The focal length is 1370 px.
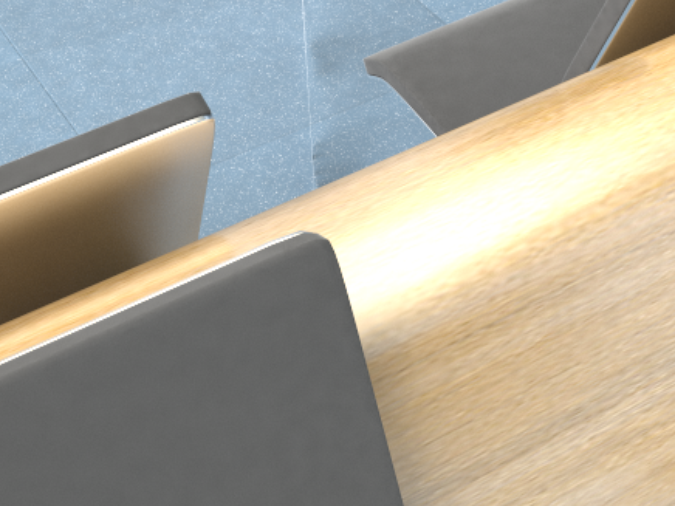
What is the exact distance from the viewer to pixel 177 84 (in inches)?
101

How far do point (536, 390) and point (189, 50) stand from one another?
5.22ft

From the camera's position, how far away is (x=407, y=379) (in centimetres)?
113

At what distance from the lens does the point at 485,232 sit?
1144mm

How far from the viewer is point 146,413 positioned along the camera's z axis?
0.94 m

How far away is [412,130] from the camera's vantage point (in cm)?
244

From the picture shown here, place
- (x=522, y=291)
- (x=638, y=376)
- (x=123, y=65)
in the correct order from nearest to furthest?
1. (x=522, y=291)
2. (x=638, y=376)
3. (x=123, y=65)

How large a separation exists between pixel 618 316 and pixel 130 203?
17.2 inches

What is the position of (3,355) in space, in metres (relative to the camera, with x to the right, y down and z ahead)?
(-0.26, 0.08, 1.05)

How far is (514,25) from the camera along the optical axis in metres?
1.96

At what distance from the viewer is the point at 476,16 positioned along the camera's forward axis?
6.57ft

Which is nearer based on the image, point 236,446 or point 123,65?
point 236,446

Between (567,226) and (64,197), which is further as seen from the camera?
(567,226)

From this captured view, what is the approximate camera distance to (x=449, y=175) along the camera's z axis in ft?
3.85

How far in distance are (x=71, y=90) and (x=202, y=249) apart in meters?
1.51

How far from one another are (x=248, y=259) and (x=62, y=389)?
158 millimetres

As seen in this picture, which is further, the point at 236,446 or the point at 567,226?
the point at 567,226

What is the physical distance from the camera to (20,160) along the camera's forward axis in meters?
1.05

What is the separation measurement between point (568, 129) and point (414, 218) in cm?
18

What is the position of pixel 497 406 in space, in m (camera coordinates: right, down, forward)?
(0.14, 0.13, 1.18)

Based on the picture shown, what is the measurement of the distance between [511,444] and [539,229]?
19 cm

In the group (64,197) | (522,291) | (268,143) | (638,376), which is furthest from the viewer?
(268,143)

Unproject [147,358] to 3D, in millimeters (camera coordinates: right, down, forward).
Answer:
(-129, 72, 933)
